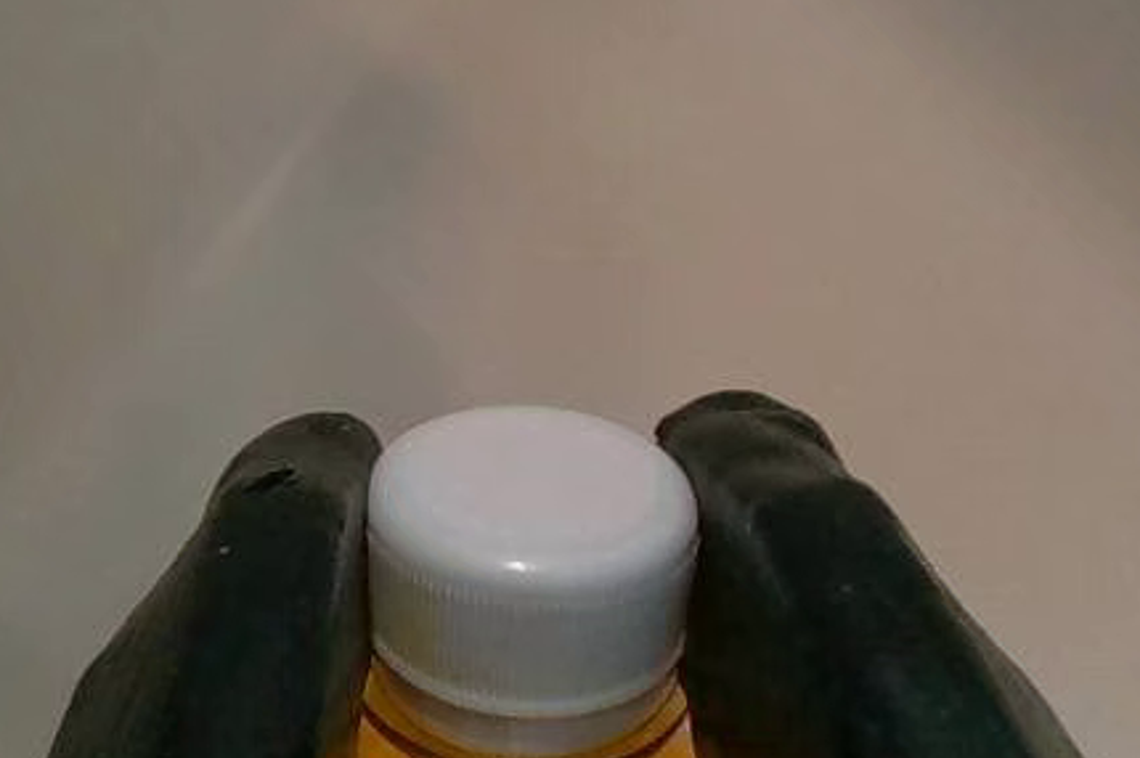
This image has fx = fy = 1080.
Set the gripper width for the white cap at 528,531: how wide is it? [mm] about 23 millimeters
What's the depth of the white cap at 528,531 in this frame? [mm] about 78 millimeters
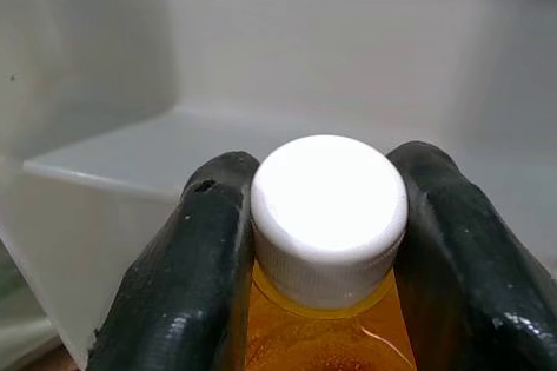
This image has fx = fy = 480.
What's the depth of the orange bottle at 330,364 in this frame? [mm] about 101 millimeters
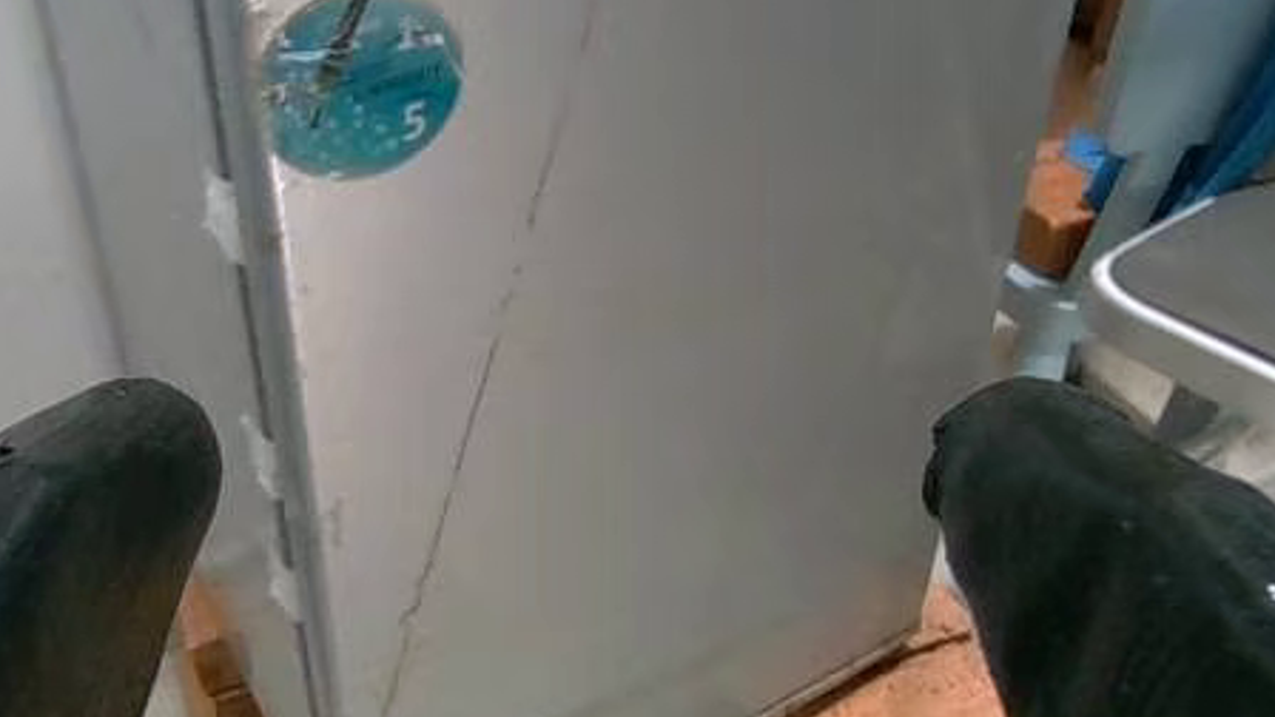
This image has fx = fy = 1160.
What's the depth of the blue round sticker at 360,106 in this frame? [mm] about 414 millimeters
